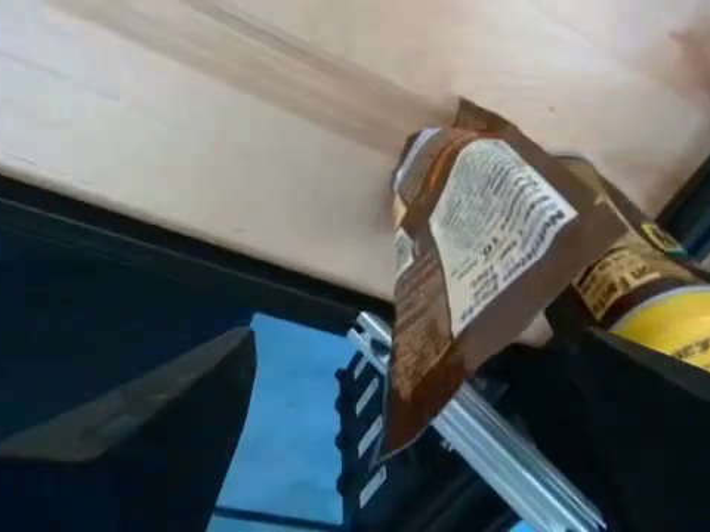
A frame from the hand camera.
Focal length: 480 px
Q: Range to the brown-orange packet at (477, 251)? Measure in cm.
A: The depth is 11.1 centimetres.
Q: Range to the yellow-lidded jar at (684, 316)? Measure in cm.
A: The depth is 11.6 centimetres.
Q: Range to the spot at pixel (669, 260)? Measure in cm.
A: The depth is 13.6 centimetres.
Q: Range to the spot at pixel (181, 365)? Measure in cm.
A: The depth is 8.3 centimetres.
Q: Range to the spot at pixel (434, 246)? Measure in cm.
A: The depth is 13.6 centimetres.
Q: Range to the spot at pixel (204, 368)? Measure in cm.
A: The depth is 8.2 centimetres.
